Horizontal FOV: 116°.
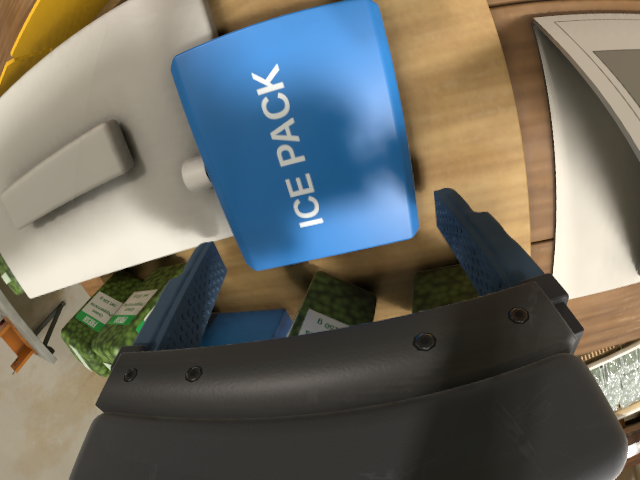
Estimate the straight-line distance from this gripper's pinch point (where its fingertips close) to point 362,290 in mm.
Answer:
77

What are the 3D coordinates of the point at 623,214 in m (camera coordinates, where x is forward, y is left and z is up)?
(0.138, -0.199, 0.017)

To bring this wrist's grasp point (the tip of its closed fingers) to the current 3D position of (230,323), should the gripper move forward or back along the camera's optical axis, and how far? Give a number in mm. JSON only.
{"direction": "forward", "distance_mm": 103}

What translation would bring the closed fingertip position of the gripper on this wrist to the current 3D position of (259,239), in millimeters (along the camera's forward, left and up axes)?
(11, 34, -3)

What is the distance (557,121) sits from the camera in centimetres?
12.7

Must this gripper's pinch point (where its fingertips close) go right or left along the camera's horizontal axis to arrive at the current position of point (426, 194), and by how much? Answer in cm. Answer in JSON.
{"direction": "right", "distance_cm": 5.8}

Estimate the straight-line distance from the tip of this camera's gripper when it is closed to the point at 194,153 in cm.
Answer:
8.4

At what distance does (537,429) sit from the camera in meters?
0.033

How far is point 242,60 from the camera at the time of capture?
0.118 meters

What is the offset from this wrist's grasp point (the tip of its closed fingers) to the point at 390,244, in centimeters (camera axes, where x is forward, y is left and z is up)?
(4.1, -4.2, -0.6)

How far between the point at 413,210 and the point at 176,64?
0.445 feet

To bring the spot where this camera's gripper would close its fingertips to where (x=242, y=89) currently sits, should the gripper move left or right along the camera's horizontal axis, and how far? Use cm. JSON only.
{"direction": "left", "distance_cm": 3.6}

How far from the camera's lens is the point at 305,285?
0.233 metres

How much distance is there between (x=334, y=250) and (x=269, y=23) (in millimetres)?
116

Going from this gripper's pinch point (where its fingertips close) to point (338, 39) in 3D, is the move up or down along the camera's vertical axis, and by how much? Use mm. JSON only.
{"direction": "up", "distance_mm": 81}

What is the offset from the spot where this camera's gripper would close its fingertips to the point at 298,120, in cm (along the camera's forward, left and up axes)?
(-2.0, 1.1, 4.9)

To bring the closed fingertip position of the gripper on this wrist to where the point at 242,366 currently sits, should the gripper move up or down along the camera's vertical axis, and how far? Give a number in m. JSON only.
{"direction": "down", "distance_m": 0.031}

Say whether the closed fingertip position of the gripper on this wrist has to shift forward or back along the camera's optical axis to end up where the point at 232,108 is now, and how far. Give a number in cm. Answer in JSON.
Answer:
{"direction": "back", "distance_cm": 2.4}

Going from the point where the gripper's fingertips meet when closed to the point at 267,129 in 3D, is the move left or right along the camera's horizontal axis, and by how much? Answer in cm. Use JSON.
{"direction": "left", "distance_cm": 2.5}

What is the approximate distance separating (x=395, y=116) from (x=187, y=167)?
0.104 m
